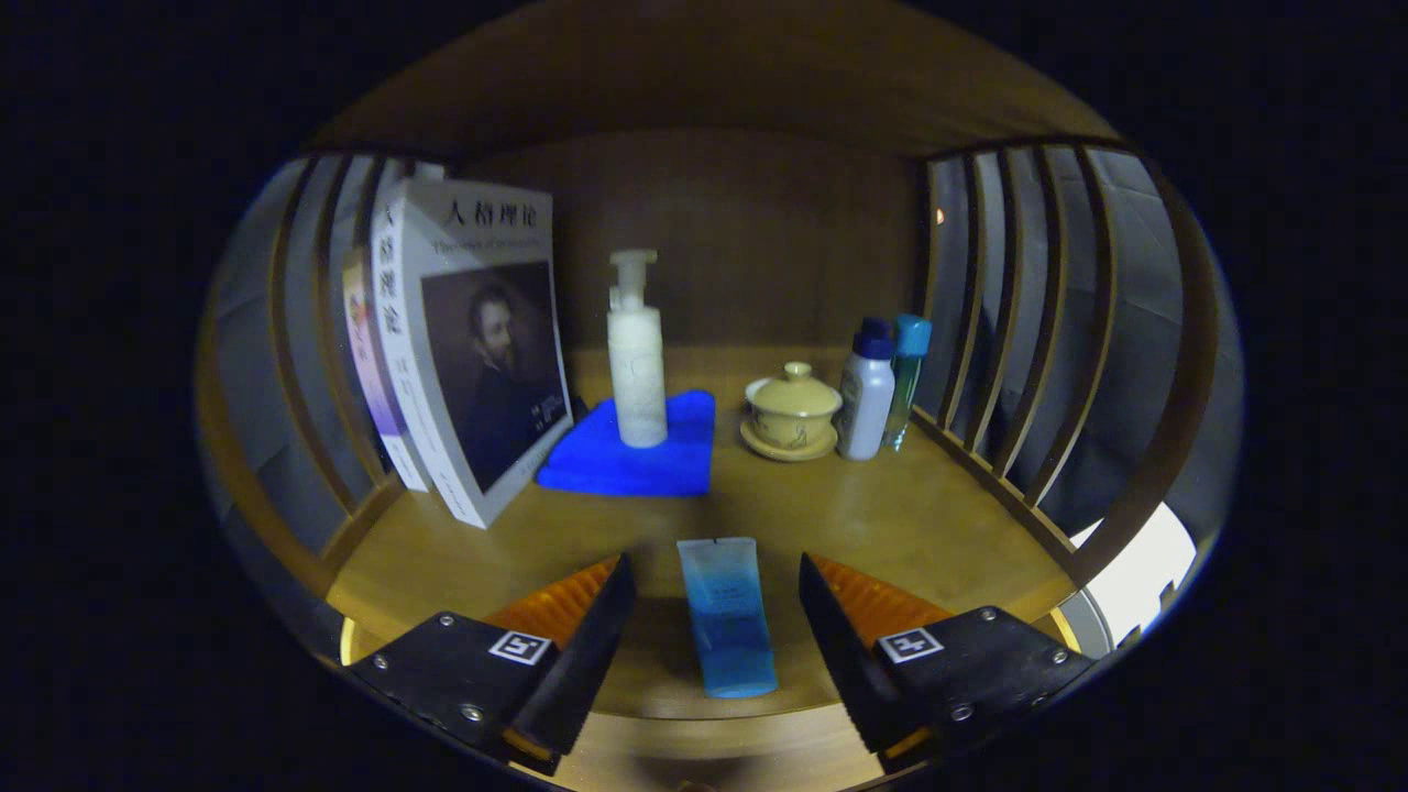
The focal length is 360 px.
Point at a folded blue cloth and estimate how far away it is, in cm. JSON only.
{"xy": [642, 473], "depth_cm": 26.0}
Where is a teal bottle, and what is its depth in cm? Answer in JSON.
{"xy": [905, 374], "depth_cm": 29.0}
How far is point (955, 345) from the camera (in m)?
0.308
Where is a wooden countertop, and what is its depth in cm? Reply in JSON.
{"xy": [880, 517], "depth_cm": 23.1}
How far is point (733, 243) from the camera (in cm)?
32.7
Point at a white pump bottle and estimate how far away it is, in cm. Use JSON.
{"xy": [636, 355], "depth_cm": 26.7}
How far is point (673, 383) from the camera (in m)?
0.395
